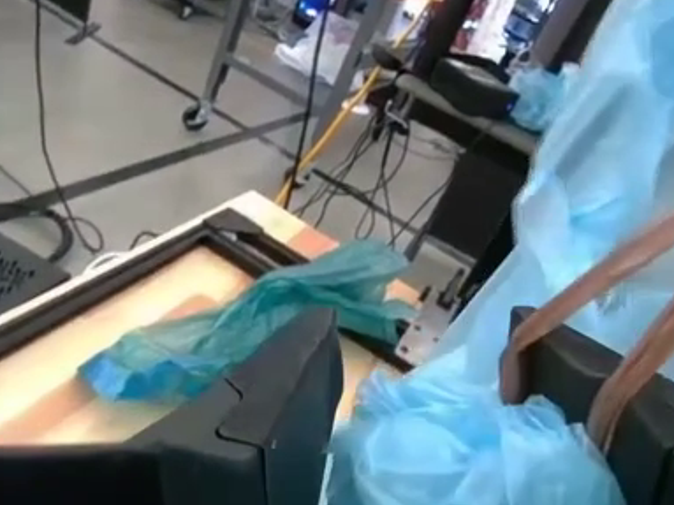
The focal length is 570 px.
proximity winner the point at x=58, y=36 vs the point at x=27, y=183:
point at x=27, y=183
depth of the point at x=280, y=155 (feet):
9.2
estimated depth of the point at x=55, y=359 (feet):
1.7
